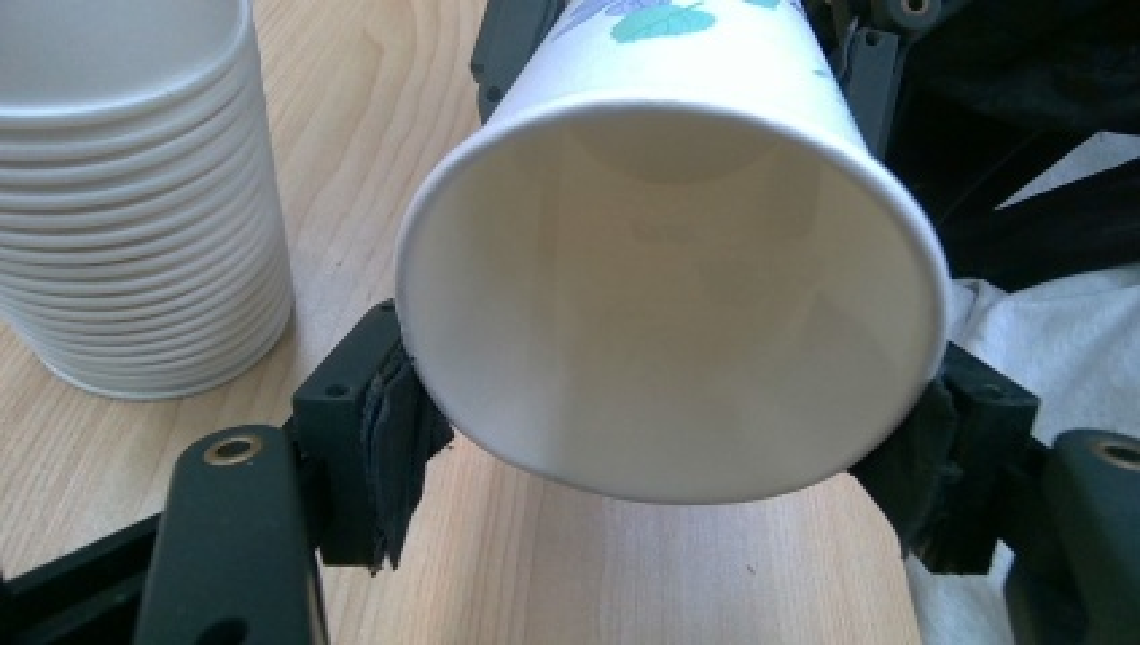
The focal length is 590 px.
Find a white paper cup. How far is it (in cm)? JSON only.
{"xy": [600, 372], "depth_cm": 8.5}
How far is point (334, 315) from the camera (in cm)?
20.0
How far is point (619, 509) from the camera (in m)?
0.191
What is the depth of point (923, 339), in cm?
6.9
